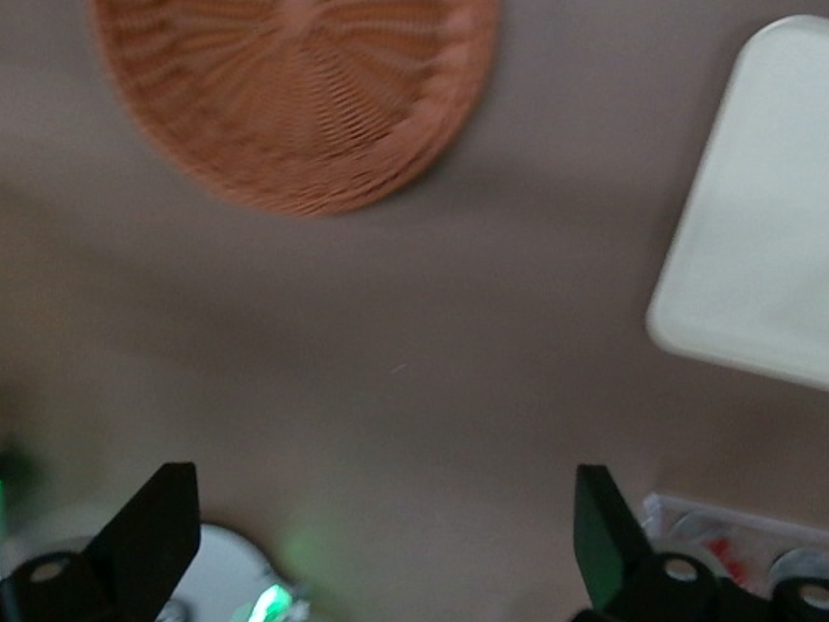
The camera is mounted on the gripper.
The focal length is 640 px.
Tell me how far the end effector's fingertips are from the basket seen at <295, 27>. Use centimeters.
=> 41.0 cm
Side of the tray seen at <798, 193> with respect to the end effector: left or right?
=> right
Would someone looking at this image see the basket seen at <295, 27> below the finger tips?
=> no
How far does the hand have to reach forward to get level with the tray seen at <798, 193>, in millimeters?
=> 329 mm
